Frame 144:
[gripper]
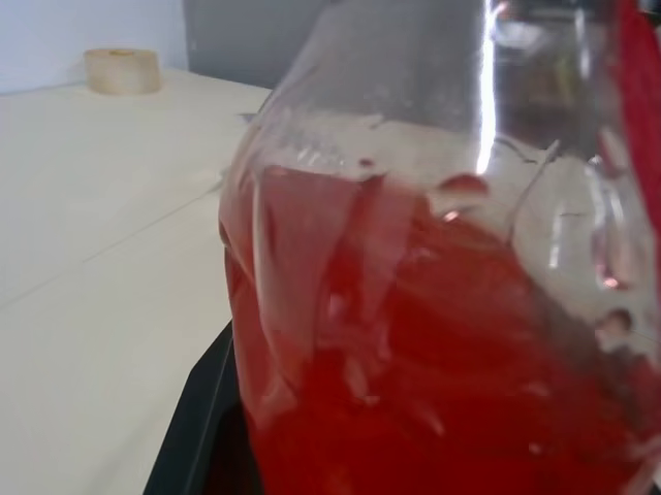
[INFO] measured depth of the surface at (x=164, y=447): 6.1 centimetres.
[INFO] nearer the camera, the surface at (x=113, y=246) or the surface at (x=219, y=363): The surface at (x=219, y=363).
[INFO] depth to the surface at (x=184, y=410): 6.7 centimetres.
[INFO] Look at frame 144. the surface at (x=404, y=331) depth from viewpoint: 12.0 centimetres.
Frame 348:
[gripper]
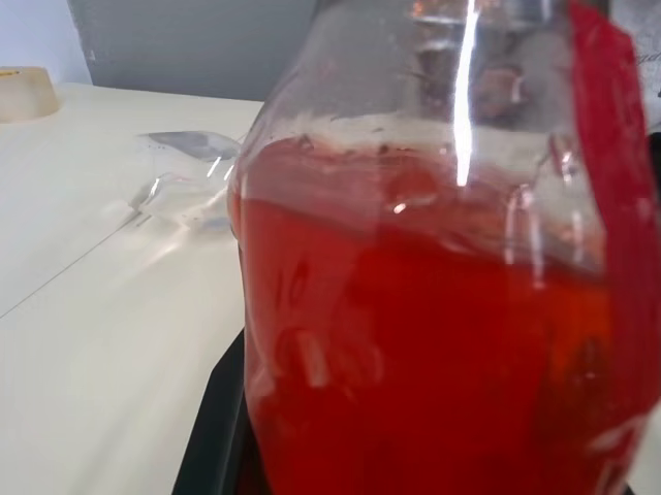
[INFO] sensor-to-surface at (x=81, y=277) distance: 25.8 centimetres.
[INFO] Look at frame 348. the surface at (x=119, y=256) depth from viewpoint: 27.6 centimetres.
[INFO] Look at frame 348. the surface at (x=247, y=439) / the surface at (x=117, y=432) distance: 14.2 centimetres.
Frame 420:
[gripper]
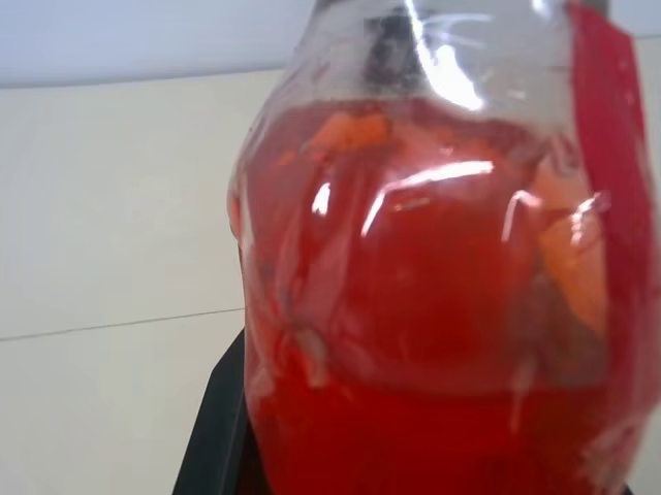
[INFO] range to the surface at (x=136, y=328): 20.4 centimetres.
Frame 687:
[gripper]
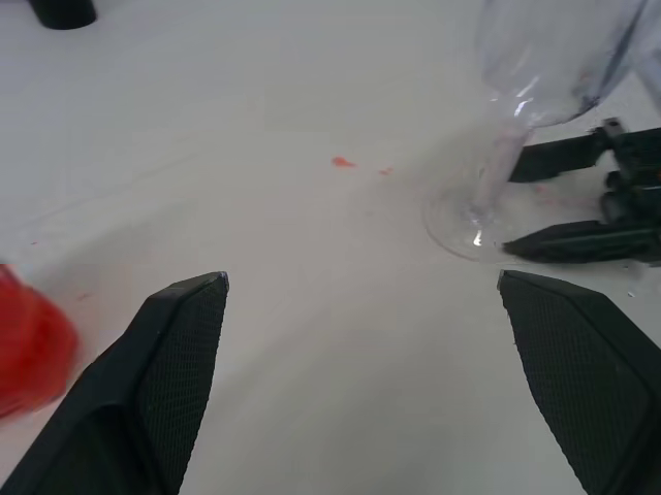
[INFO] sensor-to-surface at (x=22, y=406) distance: 18.9 centimetres.
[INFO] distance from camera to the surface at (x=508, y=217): 28.4 centimetres.
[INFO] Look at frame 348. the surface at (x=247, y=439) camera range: 6.2 centimetres.
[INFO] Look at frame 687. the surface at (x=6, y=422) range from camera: 18.8 centimetres.
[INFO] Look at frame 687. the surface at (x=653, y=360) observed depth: 6.1 centimetres.
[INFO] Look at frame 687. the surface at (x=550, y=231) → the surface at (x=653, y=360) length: 20.8 centimetres.
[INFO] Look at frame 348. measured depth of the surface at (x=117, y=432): 17.0 centimetres.
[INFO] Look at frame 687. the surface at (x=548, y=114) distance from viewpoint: 19.1 centimetres.
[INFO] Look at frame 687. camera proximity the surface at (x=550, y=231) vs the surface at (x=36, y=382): The surface at (x=36, y=382).
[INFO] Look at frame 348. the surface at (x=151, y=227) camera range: 30.7 centimetres.
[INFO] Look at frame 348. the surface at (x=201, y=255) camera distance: 27.8 centimetres.
